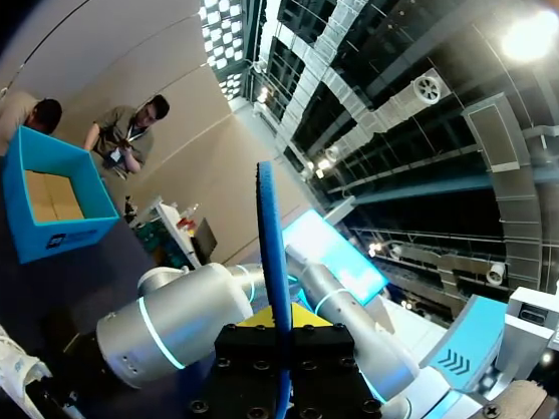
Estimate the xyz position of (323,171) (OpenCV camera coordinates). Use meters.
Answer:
(1.587, -1.374, 7.506)

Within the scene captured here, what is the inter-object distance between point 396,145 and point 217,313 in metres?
5.545

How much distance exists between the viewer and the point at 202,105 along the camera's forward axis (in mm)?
2189

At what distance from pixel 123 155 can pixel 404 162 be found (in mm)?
5542

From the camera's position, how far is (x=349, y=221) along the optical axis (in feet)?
26.172

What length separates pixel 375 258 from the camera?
773.7cm

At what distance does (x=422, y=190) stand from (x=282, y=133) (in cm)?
532.4

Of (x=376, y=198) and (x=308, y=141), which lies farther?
(x=308, y=141)

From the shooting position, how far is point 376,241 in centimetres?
729.3

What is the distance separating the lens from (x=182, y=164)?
2363 mm

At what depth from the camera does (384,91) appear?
12.065 feet

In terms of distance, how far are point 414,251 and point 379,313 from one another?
4.940 m

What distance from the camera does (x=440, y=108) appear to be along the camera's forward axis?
2953 millimetres

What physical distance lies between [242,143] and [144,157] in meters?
1.226

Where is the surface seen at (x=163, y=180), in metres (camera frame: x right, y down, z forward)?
(-1.426, -0.367, 2.314)

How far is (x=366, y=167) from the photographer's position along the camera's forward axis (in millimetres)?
5992

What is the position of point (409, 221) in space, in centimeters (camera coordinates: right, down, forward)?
(395.2, 30.1, 557.8)

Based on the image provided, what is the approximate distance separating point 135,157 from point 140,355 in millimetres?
1739

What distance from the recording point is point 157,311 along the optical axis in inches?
6.85

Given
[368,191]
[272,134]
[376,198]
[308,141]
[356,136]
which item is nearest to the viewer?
[356,136]

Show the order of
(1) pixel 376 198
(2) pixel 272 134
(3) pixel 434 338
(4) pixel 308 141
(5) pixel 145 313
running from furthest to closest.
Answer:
(2) pixel 272 134 → (4) pixel 308 141 → (1) pixel 376 198 → (3) pixel 434 338 → (5) pixel 145 313

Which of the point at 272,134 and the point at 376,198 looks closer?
the point at 376,198
